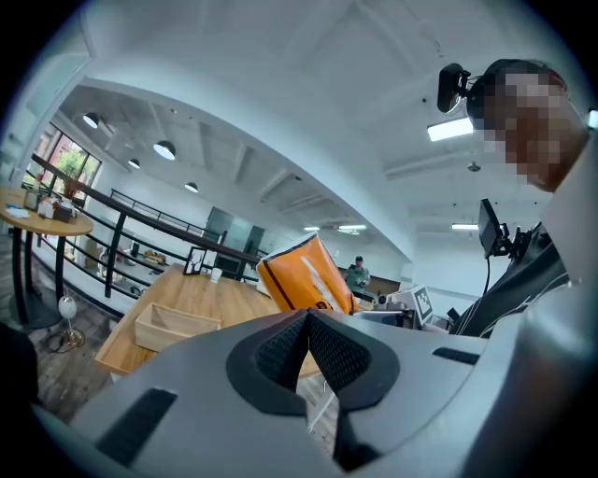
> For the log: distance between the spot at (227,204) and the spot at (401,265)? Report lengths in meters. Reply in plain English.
Roughly 7.13 m.
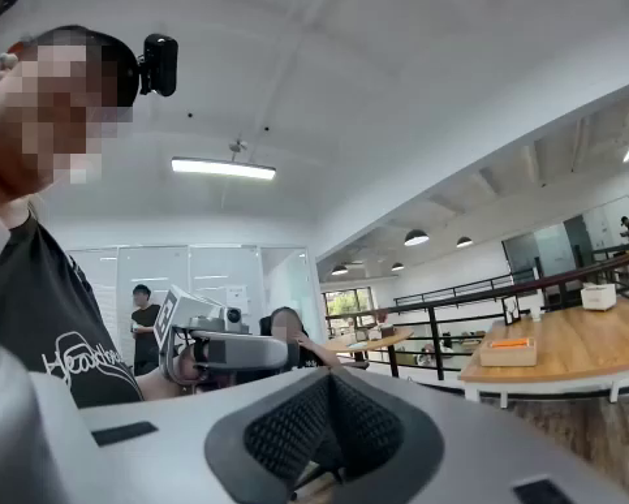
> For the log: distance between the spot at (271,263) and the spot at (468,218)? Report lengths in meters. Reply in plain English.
Roughly 6.26 m.
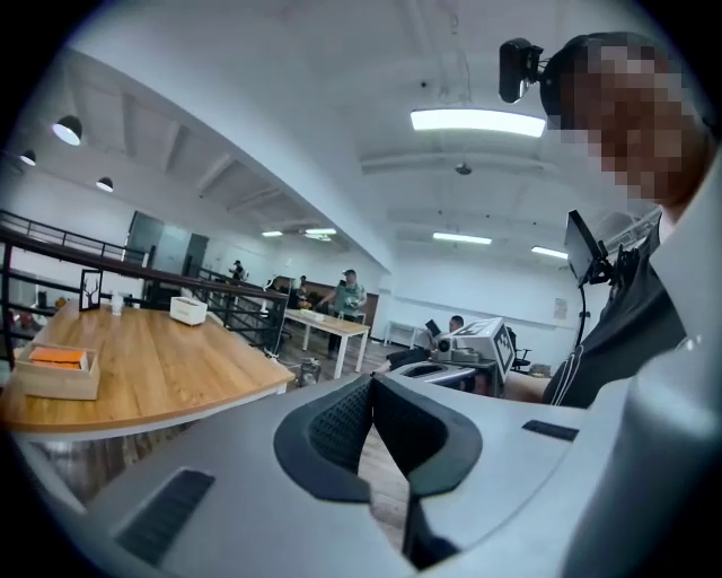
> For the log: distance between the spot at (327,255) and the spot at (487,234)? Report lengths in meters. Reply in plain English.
Roughly 4.86 m.
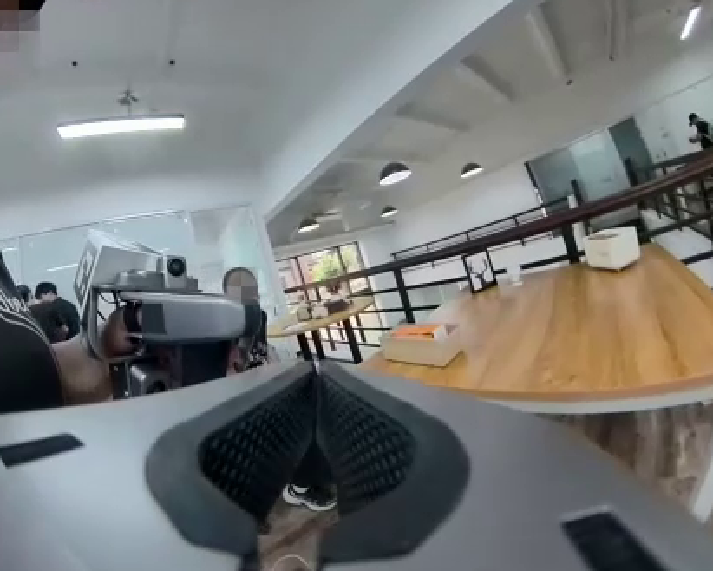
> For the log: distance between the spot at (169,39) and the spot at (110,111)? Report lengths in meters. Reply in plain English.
Roughly 1.26 m.
